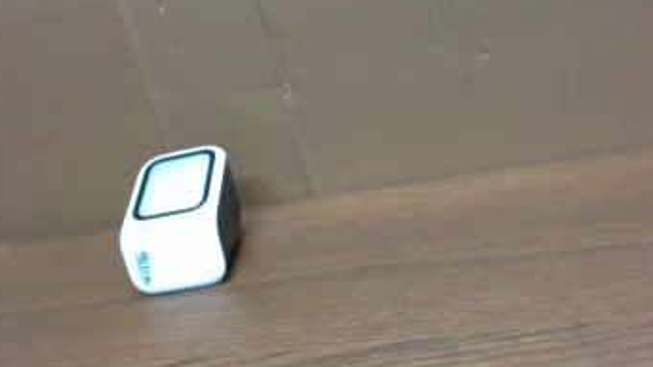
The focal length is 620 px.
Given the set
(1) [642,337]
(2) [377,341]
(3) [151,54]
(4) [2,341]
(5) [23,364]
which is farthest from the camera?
(3) [151,54]

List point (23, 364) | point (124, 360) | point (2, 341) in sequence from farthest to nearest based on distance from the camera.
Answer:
1. point (2, 341)
2. point (23, 364)
3. point (124, 360)

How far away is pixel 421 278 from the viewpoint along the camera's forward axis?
18.42 inches

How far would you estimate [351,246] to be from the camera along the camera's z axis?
0.540 metres

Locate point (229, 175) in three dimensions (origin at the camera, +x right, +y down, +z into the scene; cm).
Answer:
(-9.1, -0.7, 57.9)

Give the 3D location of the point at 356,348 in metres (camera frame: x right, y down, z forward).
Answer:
(0.020, 0.111, 0.408)

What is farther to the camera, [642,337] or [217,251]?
[217,251]

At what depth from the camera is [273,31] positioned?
0.601m

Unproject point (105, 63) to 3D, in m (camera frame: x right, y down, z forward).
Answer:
(-0.230, -0.124, 0.649)

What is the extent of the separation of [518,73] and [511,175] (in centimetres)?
9.7

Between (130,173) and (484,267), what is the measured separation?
1.381 ft

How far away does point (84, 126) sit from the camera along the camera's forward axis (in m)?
0.684

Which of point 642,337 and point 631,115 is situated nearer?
point 642,337

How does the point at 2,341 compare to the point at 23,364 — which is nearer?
the point at 23,364

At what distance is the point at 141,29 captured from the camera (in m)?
0.626

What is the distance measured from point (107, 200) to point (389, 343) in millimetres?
441

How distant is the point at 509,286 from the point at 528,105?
0.220m

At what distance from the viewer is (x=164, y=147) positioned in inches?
26.60

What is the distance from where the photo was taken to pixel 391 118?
2.012ft

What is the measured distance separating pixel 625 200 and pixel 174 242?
0.375 meters

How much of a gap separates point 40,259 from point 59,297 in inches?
4.67

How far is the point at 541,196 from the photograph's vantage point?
0.541 metres

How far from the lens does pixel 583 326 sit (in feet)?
1.229
